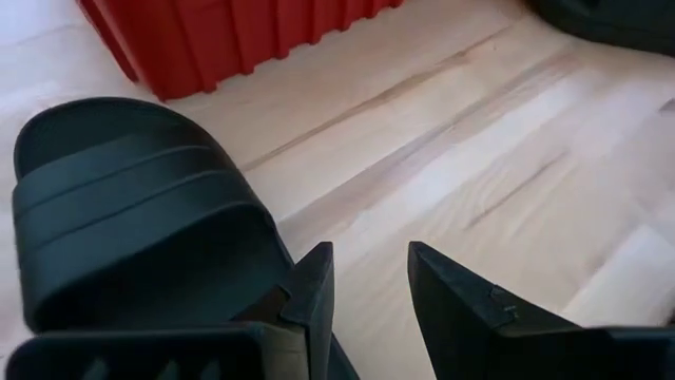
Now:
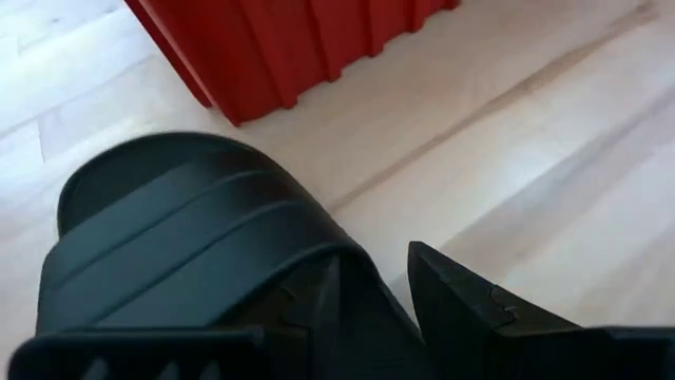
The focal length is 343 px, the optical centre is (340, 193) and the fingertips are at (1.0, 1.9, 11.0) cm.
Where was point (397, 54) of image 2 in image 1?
[298, 60]
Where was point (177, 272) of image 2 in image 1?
[122, 214]
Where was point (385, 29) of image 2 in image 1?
[290, 37]
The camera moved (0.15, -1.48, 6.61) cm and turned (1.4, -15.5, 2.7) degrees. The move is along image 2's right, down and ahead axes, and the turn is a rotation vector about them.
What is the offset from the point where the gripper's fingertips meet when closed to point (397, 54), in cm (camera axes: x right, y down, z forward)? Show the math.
Same point in image 1: (298, 60)
Lens distortion: small
Corrected for the turn = (298, 60) rotated by (-1.4, 15.5, -2.7) degrees = (385, 69)
Parallax in y = 69 - 54 = 15 px
Pixels from centre = 69 - 193 = -124 px
Depth = (focal length · move down - pixels from centre · move ahead) / parallax = (343 · (-1.48) - (-124) · 6.61) / 15 = (-507.64 - (-819.64)) / 15 = 312 / 15 = 20.8 cm
Right of the camera = (x - centre x) · depth / focal length = (397 - 340) · 20.8 / 343 = 3.5 cm
Down from the camera = (y - centre y) · depth / focal length = (54 - 193) · 20.8 / 343 = -8.4 cm
From the fingertips = (right, down, depth) - fingertips = (3.5, -8.4, 20.8) - (1.0, 1.9, 11.0) = (2.5, -10.3, 9.8) cm
Between the fingers? no
